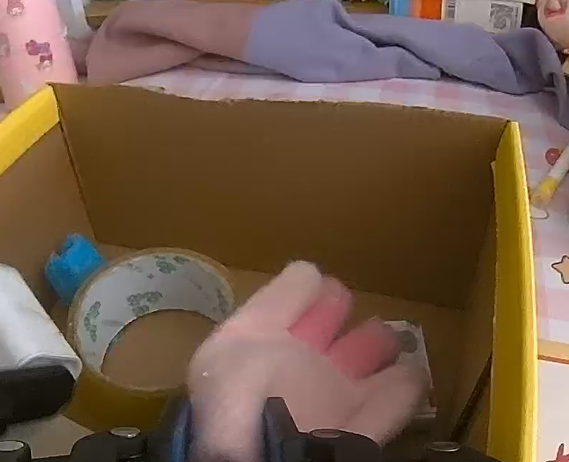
The estimated depth of pixel column 545, row 229 from the camera is 34 centimetres.
The estimated depth of pixel column 49, row 191 from the camera is 28 centimetres.
The estimated depth of pixel column 522, row 450 from the camera is 10 centimetres.
